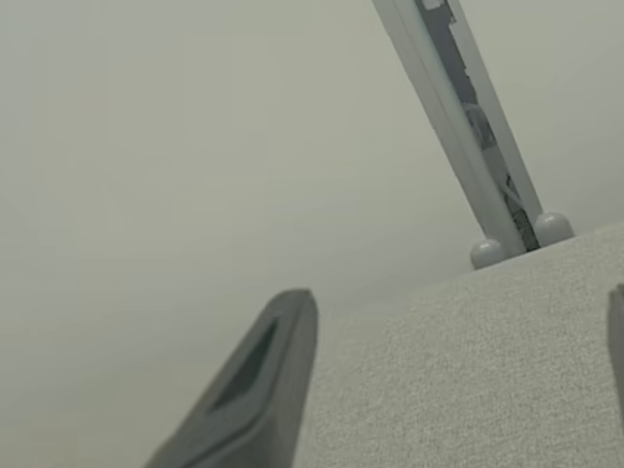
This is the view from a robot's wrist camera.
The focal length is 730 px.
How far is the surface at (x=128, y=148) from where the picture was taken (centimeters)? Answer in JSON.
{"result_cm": 80.8}
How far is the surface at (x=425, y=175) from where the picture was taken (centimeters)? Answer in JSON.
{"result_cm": 75.4}
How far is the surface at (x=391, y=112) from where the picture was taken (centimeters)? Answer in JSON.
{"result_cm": 73.2}
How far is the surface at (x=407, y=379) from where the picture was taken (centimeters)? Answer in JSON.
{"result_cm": 40.3}
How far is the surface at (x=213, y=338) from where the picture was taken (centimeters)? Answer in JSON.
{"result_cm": 89.3}
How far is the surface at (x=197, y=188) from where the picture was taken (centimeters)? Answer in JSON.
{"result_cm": 81.2}
